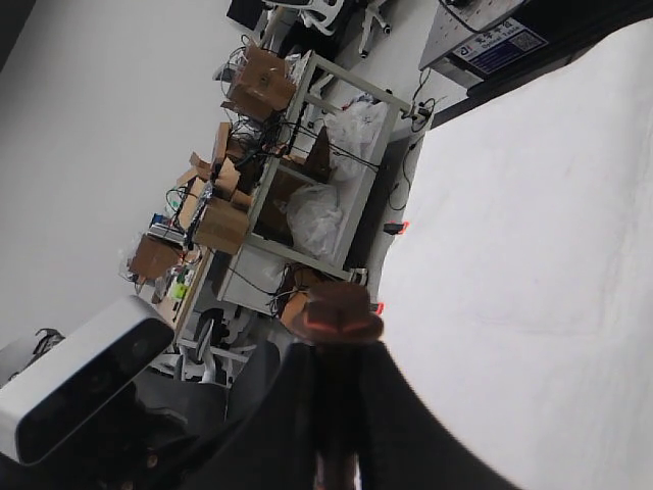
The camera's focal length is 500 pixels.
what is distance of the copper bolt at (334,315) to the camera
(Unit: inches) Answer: 3.9 inches from the camera.
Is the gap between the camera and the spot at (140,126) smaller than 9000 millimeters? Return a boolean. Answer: true
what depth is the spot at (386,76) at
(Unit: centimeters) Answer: About 356.4 centimeters.
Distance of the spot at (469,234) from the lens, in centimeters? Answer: The spot at (469,234) sits about 60.6 centimeters away.
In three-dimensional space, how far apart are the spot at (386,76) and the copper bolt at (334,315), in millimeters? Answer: Somewhere around 3648 millimeters.
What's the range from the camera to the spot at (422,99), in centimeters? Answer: Depth: 283.2 centimeters.
